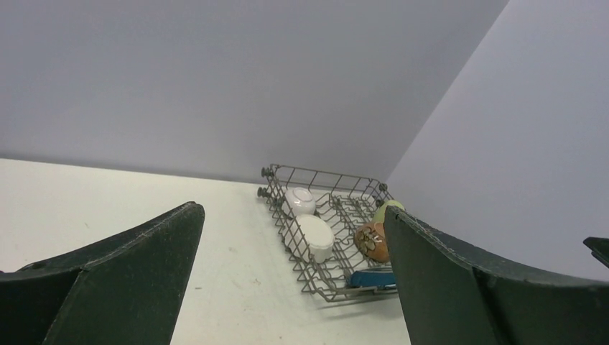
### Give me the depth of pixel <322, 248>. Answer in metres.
The camera is 0.763 m from pixel <322, 248>.

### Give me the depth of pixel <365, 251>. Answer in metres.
The camera is 0.887 m from pixel <365, 251>.

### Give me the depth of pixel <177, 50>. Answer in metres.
The camera is 0.658 m from pixel <177, 50>.

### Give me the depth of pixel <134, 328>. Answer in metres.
The camera is 0.091 m from pixel <134, 328>.

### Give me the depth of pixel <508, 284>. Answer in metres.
The camera is 0.059 m from pixel <508, 284>.

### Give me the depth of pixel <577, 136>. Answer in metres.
The camera is 0.737 m from pixel <577, 136>.

